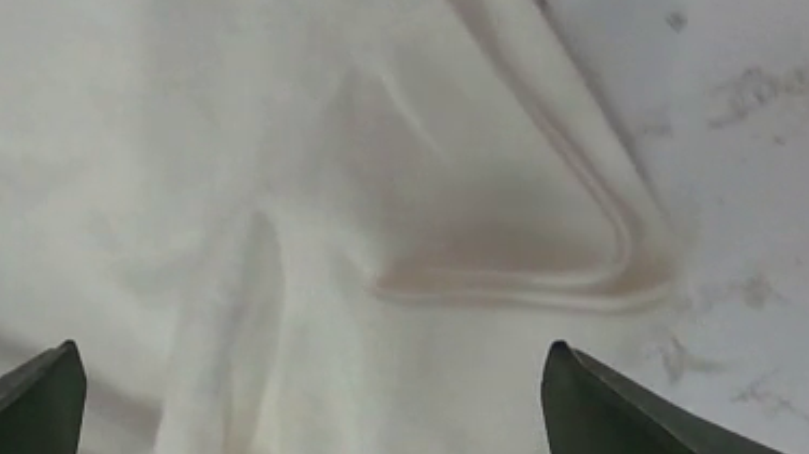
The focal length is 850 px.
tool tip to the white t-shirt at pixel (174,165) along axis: 10.8 cm
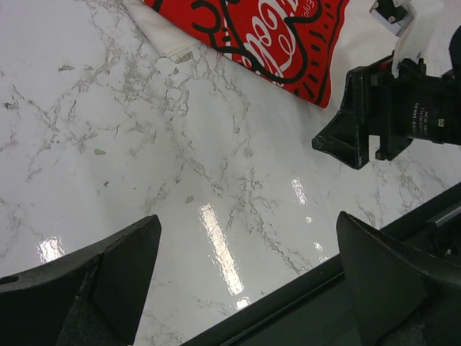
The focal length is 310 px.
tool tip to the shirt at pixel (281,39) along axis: 31.9 cm
